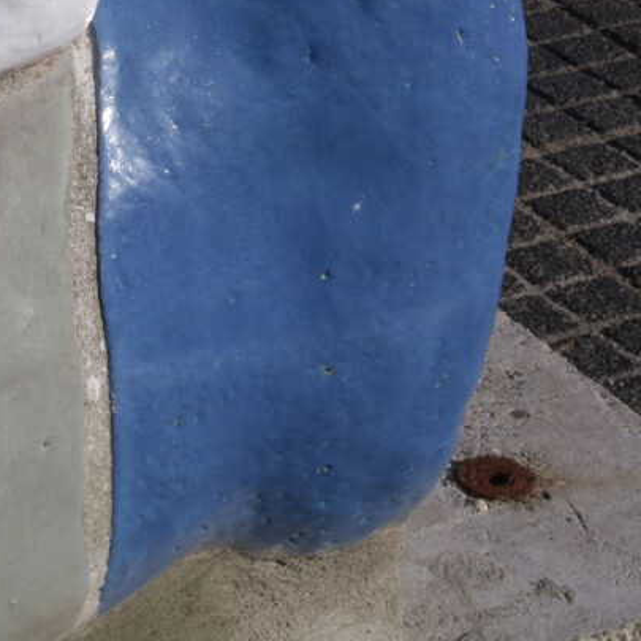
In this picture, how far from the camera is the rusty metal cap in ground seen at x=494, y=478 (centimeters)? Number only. 178.5
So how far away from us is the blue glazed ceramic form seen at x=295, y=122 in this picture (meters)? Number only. 1.310
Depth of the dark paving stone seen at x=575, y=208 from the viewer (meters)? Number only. 2.182
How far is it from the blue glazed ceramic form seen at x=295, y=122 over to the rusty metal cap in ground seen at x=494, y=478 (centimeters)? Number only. 56.2
